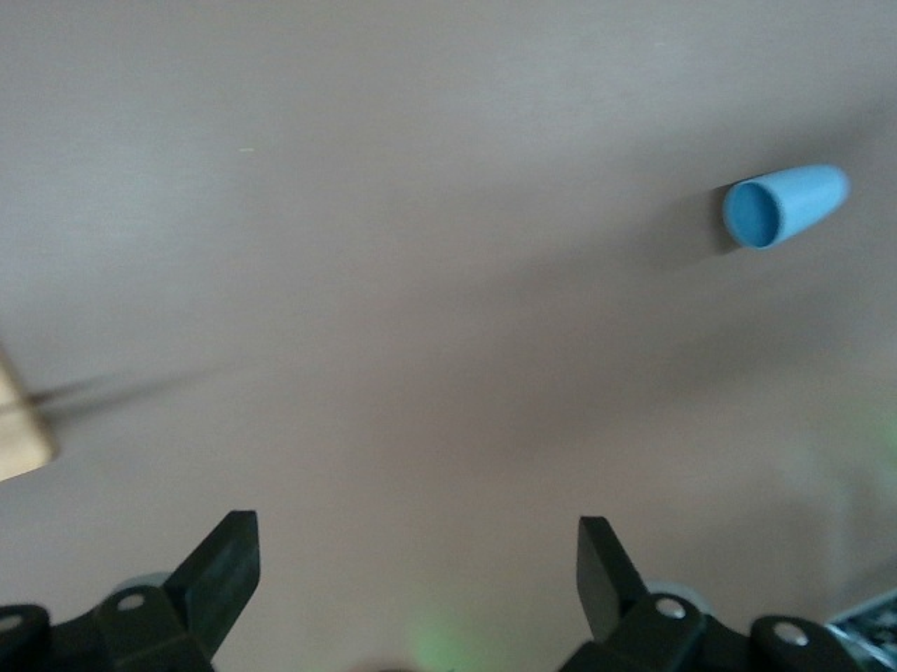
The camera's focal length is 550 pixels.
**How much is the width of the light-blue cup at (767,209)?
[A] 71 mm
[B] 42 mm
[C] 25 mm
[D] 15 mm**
A

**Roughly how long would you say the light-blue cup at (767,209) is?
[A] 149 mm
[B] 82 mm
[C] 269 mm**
A

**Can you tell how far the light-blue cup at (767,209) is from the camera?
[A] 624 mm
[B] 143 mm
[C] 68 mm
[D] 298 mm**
A

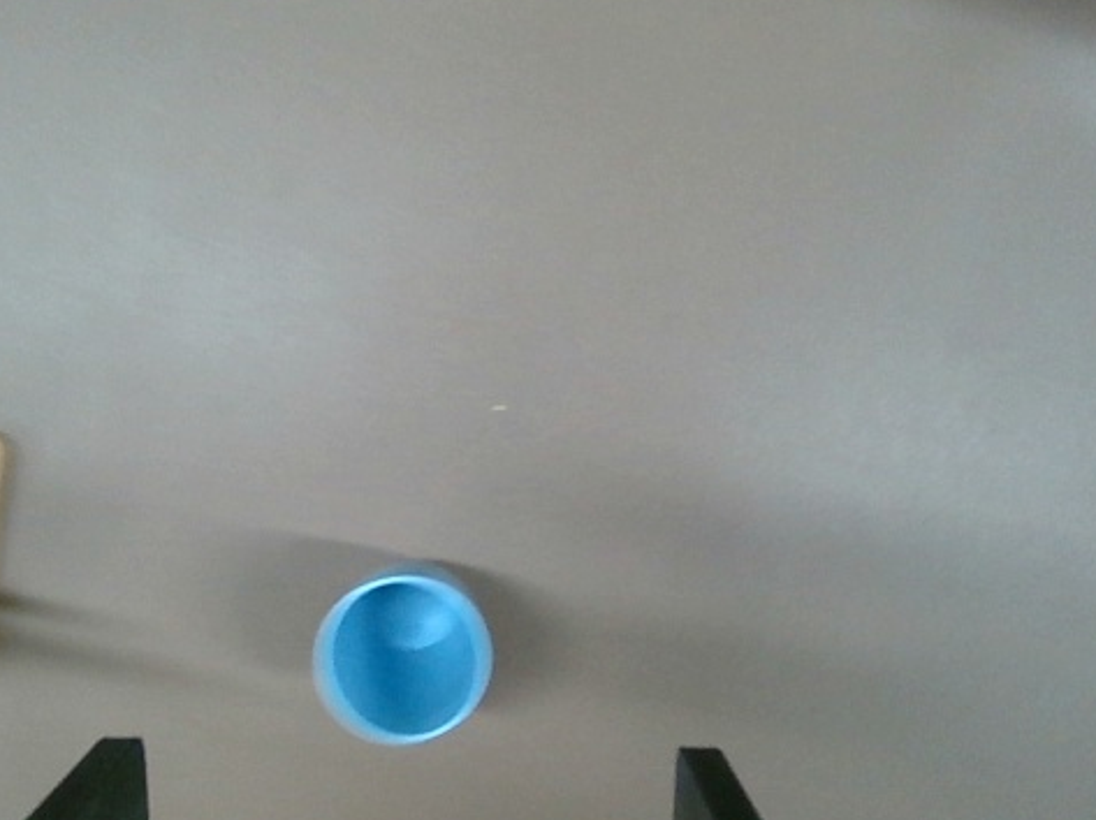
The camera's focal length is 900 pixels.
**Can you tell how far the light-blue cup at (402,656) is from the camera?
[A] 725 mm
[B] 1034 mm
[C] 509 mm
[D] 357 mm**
C

